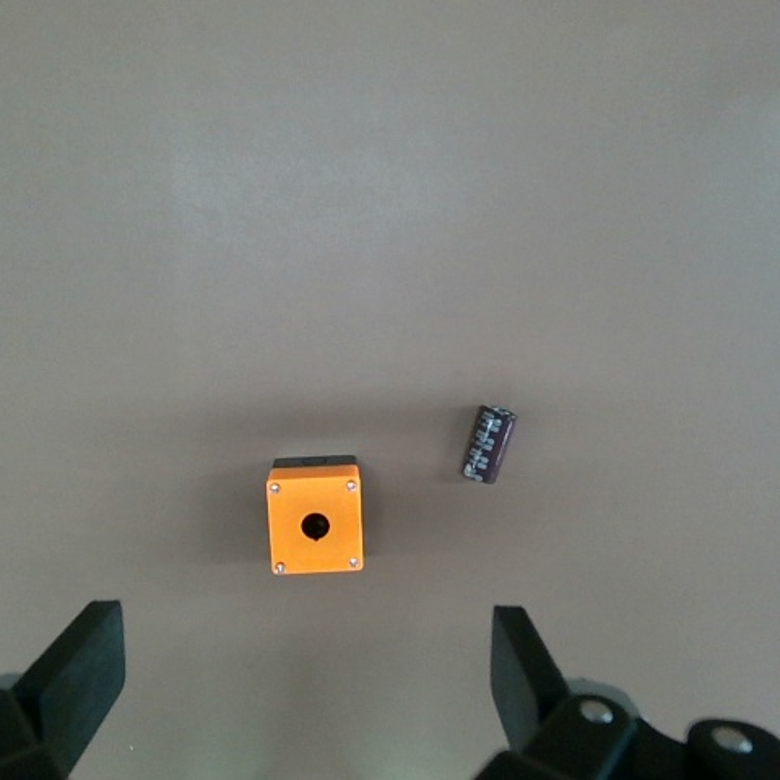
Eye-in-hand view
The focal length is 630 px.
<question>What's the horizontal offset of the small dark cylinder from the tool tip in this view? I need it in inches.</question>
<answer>right 5.0</answer>
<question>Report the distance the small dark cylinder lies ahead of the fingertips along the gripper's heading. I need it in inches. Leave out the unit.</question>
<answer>14.1</answer>
